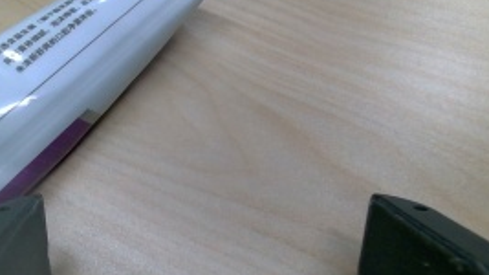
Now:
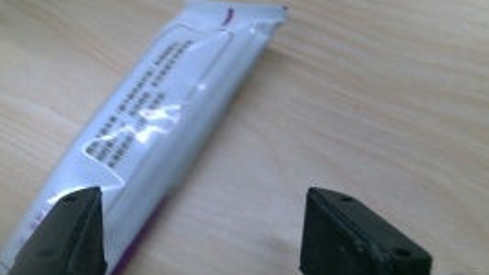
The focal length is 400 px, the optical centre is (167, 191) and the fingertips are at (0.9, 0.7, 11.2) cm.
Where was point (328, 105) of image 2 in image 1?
[270, 63]
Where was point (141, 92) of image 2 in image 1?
[69, 7]
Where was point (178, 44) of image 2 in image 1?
out of view
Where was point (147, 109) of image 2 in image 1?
[71, 21]
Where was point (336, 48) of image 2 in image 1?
[276, 17]
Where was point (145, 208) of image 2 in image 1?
[55, 125]
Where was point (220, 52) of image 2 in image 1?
out of view
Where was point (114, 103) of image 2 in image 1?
[34, 17]
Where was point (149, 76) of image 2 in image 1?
out of view
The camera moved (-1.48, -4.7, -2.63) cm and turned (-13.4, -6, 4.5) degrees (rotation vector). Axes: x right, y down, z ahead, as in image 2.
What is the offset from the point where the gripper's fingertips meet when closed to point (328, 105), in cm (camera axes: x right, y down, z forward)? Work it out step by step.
Match in image 1: (270, 63)
Lens distortion: small
With the camera's turn undone = (270, 63) rotated by (13.4, 6, -4.5) degrees = (315, -69)
Parallax in y = -69 − 105 = -174 px
Pixels from centre = -69 − 191 = -260 px
Depth = (focal length × move down − pixels from centre × move ahead) / parallax = (400 × (-4.7) − (-260) × (-2.63)) / (-174) = (-1880 − 683.8) / (-174) = -2563.8 / (-174) = 14.7 cm
Right of the camera = (x − centre x) × depth / focal length = (328 − 167) × 14.7 / 400 = 5.9 cm
Down from the camera = (y − centre y) × depth / focal length = (105 − 191) × 14.7 / 400 = -3.2 cm
Offset = (right, down, depth) − fingertips = (5.9, -3.2, 14.7) − (0.9, 0.7, 11.2) = (5.0, -3.9, 3.5) cm
Between the fingers? no
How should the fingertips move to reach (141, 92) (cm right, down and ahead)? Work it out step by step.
Match in image 1: (69, 7)
Lens distortion: small
With the camera's turn undone = (69, 7) rotated by (13.4, 6, -4.5) degrees = (82, -108)
Parallax in y = -108 − 92 = -200 px
Pixels from centre = -108 − 191 = -299 px
Depth = (focal length × move down − pixels from centre × move ahead) / parallax = (400 × (-4.7) − (-299) × (-2.63)) / (-200) = (-1880 − 786.37) / (-200) = -2666.37 / (-200) = 13.3 cm
Right of the camera = (x − centre x) × depth / focal length = (141 − 167) × 13.3 / 400 = -0.9 cm
Down from the camera = (y − centre y) × depth / focal length = (92 − 191) × 13.3 / 400 = -3.3 cm
Offset = (right, down, depth) − fingertips = (-0.9, -3.3, 13.3) − (0.9, 0.7, 11.2) = (-1.8, -4.0, 2.1) cm
Between the fingers? no
